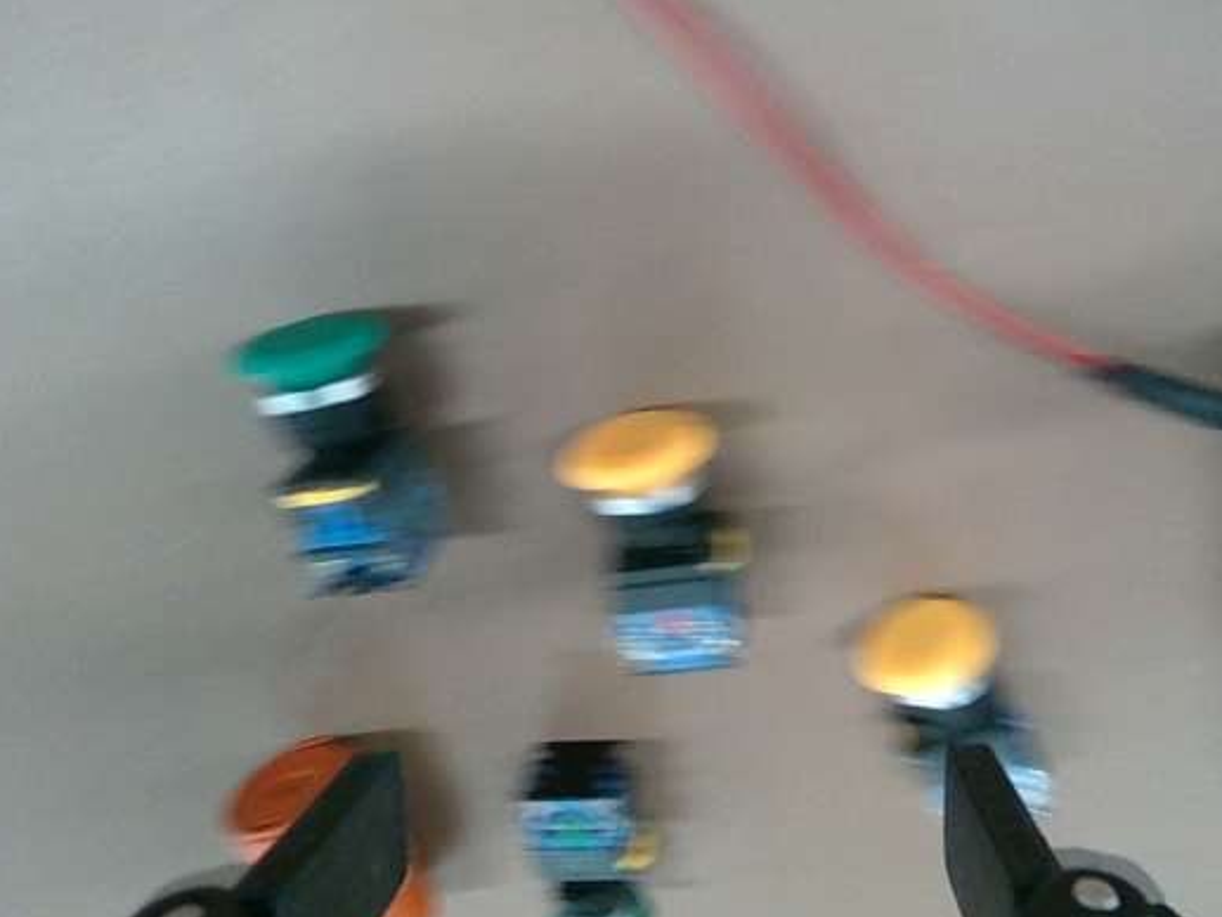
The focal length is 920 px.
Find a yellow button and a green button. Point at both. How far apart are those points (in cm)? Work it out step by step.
Yellow button: pixel (639, 452), depth ≈ 25.9 cm
Green button: pixel (322, 350), depth ≈ 25.0 cm
Gap in the image plane ≈ 9.0 cm
Depth gap = 25.9 - 25.0 = 0.9 cm
Straight-line distance = sqrt(gap in the image plane^2 + depth gap^2) = sqrt(9.0^2 + 0.9^2) = 9.0 cm
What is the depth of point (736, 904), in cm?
36.6
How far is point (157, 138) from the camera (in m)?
0.251
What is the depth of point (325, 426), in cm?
25.7
